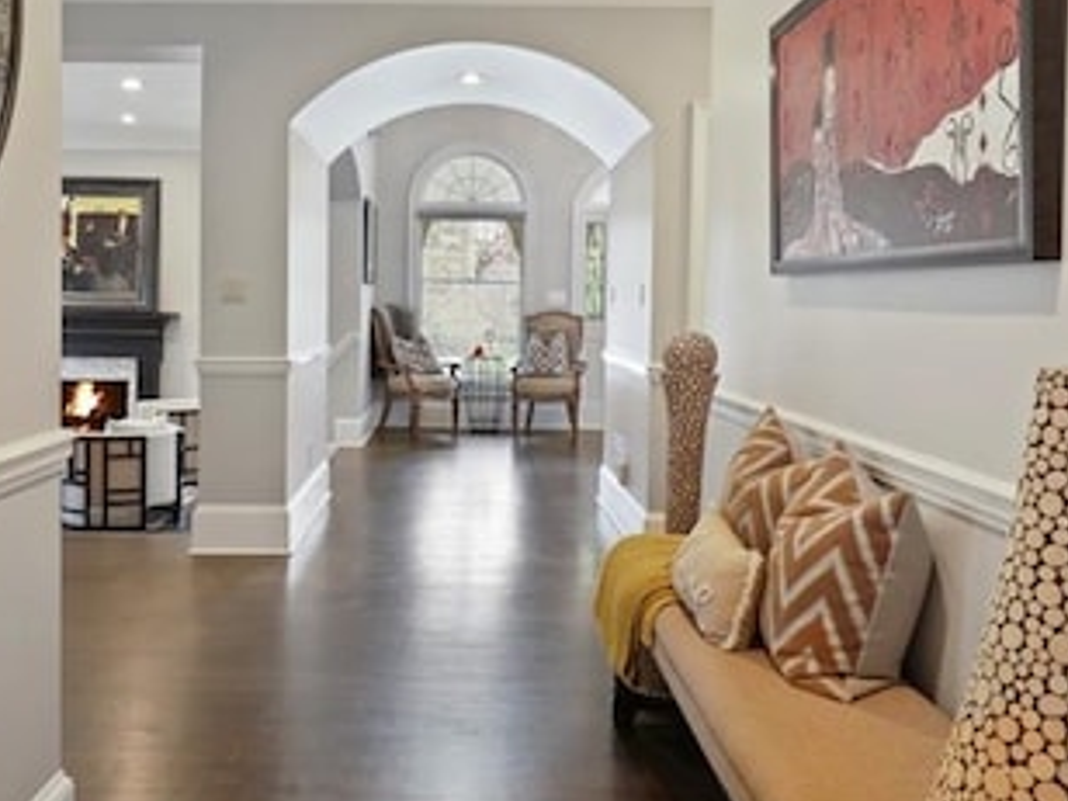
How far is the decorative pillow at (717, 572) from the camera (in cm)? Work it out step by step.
Edges: (717, 511), (717, 646)
Real size ≈ 27.4 cm
Size in the image = 646 - 511 = 135 px
Focal length ≈ 1010 px
Distance = focal length × real size / size in the image = 1010 × 27.4 / 135 = 205.0 cm
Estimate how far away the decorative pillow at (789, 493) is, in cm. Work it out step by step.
Edges: (733, 530), (856, 461)
Real size ≈ 29.3 cm
Size in the image = √((856 - 733)² + (530 - 461)²) = 141 px
Distance = focal length × real size / size in the image = 1010 × 29.3 / 141 = 209.9 cm
